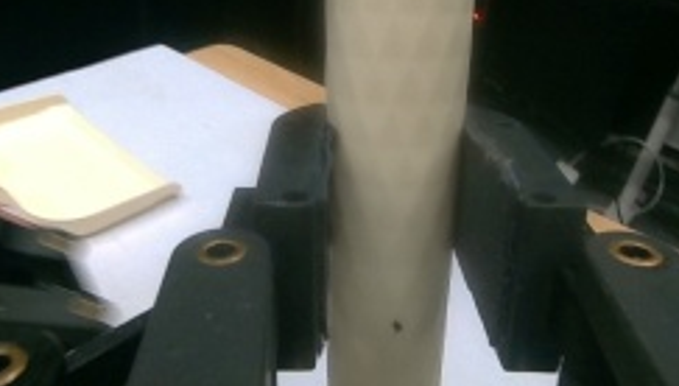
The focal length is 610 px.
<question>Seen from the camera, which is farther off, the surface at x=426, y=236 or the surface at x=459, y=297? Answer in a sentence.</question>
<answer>My answer is the surface at x=459, y=297.</answer>
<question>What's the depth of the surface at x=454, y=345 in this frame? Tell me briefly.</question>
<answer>14.9 in.</answer>
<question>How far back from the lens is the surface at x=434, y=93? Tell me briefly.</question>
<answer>Roughly 3.6 in.</answer>
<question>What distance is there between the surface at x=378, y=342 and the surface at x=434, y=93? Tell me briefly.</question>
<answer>Close to 1.7 in.</answer>
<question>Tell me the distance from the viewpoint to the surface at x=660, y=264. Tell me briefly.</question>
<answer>2.8 in from the camera.</answer>
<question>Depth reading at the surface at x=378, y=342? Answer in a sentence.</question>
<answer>I'd estimate 4.2 in.</answer>
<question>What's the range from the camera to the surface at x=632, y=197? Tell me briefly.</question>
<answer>Roughly 63.4 in from the viewpoint.</answer>
